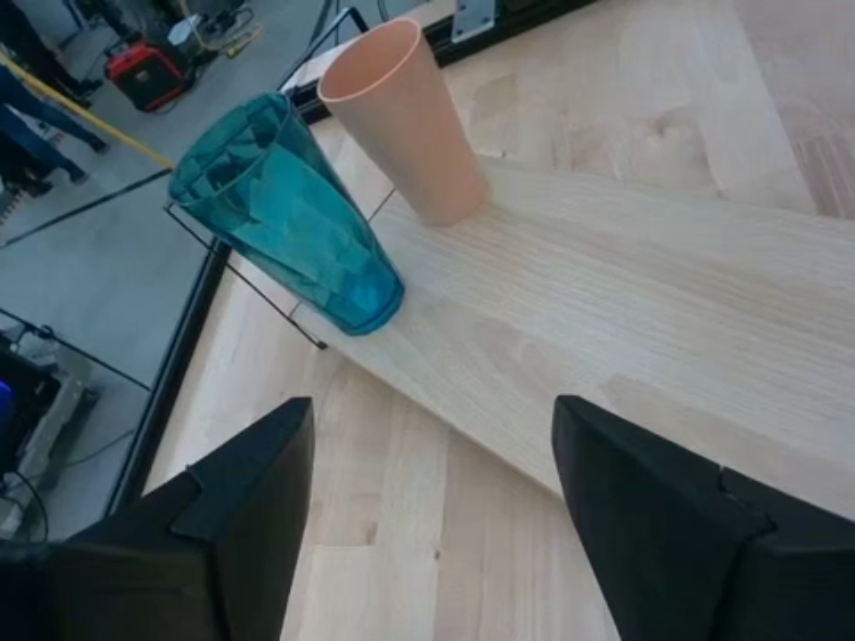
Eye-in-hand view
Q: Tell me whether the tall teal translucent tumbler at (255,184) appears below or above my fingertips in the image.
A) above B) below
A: A)
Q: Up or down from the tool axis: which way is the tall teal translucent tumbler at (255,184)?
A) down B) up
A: B)
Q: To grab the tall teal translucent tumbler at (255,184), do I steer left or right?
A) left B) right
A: A)
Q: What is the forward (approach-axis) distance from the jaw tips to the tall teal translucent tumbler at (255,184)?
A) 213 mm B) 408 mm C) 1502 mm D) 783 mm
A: A)
